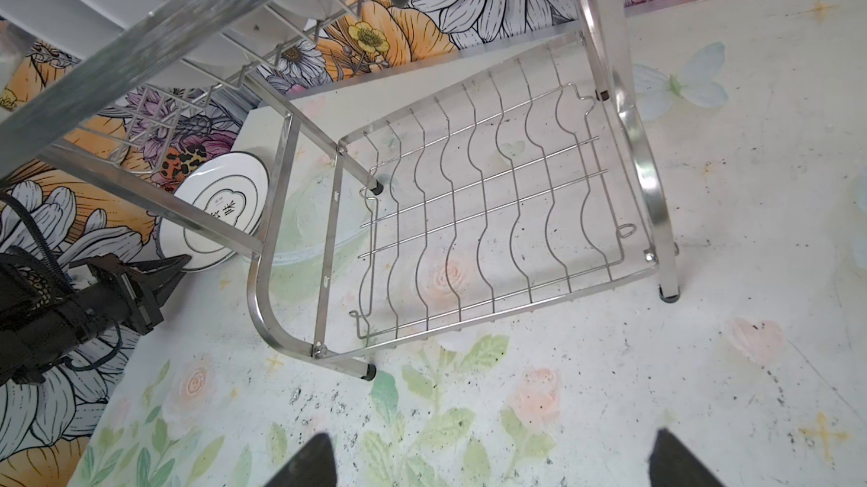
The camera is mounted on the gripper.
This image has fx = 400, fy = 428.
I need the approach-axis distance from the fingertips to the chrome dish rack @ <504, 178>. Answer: 36.4 centimeters.
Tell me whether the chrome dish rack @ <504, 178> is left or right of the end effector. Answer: Right.
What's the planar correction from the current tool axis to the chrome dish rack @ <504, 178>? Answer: Right 1.1 centimeters; down 7.3 centimeters.
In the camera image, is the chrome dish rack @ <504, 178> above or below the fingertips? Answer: Above.
